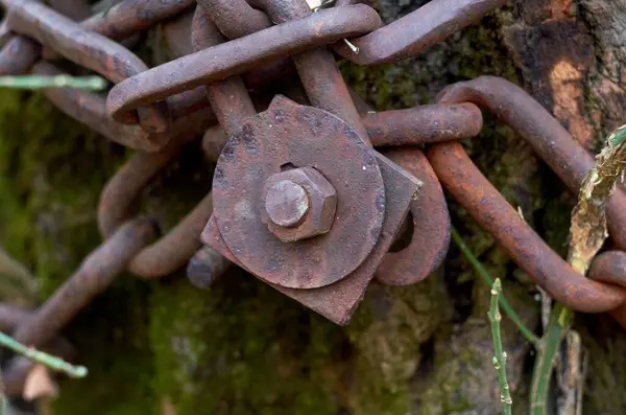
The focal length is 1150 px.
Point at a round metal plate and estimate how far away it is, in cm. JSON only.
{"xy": [298, 151], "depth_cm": 32.5}
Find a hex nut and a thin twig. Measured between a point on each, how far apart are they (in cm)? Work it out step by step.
Hex nut: at (314, 210), depth ≈ 31.8 cm
Thin twig: at (489, 283), depth ≈ 36.6 cm
Gap in the image plane ≈ 6.1 cm
Depth gap = 36.6 - 31.8 = 4.8 cm
Straight-line distance = √(gap in the image plane² + depth gap²) = √(6.1² + 4.8²) = 7.8 cm
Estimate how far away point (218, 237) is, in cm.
33.6
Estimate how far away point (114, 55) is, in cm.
35.0
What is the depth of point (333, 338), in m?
0.424
